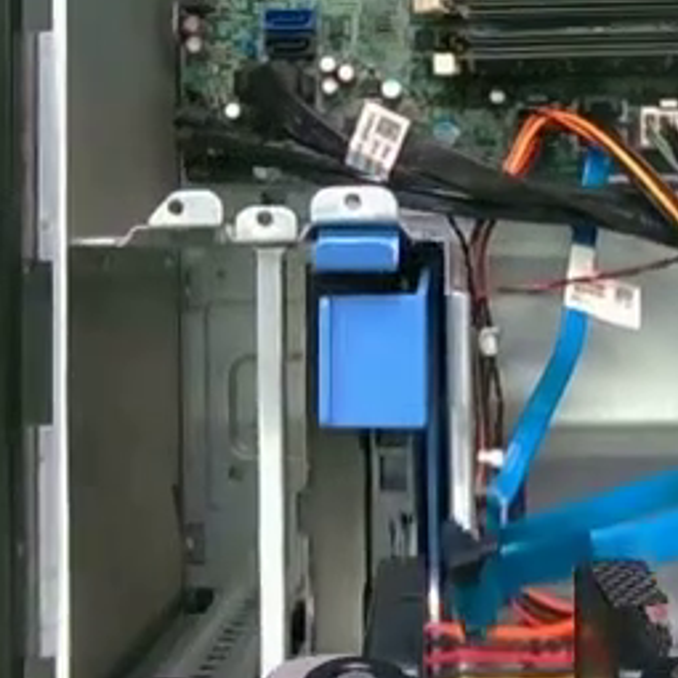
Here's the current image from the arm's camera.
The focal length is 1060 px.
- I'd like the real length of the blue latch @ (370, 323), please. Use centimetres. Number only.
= 4.0
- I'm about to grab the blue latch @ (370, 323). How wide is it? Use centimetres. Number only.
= 2.3
